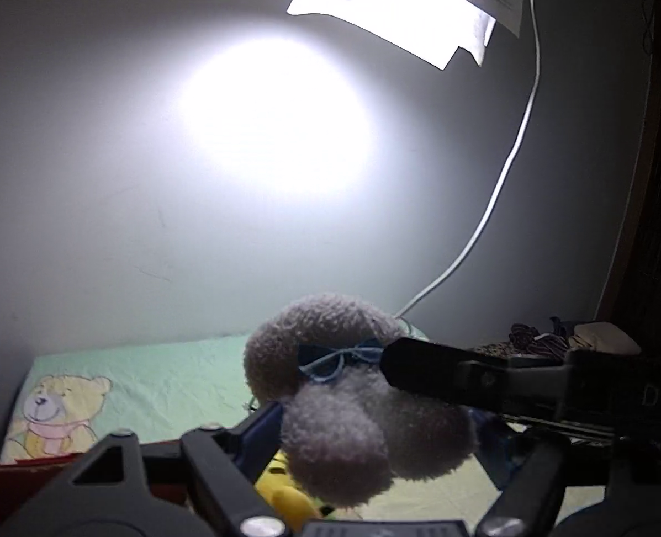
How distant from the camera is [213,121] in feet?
2.032

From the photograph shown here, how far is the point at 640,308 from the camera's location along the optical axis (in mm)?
1319

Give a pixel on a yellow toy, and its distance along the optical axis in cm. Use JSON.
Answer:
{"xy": [284, 499], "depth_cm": 24.3}

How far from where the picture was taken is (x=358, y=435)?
4.77 inches

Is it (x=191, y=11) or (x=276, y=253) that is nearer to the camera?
(x=191, y=11)

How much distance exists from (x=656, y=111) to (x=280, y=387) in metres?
1.551

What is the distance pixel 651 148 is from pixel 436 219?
941 millimetres

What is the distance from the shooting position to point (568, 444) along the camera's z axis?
82mm

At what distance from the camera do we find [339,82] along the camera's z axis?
2.220 ft

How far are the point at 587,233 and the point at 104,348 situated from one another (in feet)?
4.369

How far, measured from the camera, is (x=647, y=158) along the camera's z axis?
1076 mm

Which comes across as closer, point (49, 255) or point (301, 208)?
point (49, 255)

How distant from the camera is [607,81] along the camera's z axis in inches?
37.05

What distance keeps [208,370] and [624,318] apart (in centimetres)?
147.7

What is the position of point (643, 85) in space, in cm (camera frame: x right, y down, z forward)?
(104.3, -68.0, 101.4)

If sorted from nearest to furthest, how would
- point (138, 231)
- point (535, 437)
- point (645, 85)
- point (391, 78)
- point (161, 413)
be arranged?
point (535, 437)
point (161, 413)
point (138, 231)
point (391, 78)
point (645, 85)

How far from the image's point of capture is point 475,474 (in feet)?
1.484

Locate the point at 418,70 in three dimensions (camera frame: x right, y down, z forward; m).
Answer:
(0.159, -0.391, 0.726)
